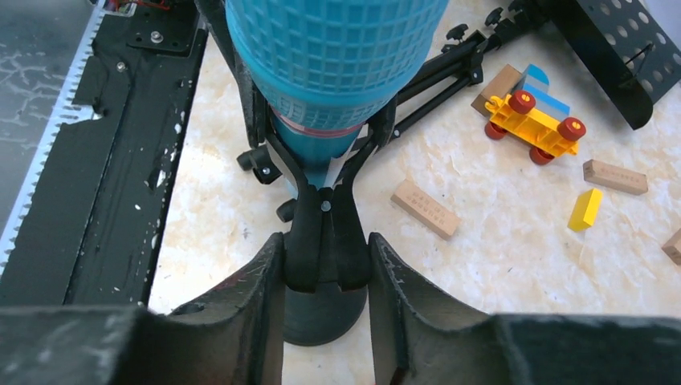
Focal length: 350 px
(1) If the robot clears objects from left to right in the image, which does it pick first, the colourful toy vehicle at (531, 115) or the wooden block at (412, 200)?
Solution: the wooden block
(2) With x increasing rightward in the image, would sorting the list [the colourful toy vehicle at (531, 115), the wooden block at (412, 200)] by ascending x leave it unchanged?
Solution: no
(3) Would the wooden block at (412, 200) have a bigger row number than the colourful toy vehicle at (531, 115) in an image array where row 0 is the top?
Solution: yes
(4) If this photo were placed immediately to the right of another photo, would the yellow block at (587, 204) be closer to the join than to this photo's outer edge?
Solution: no
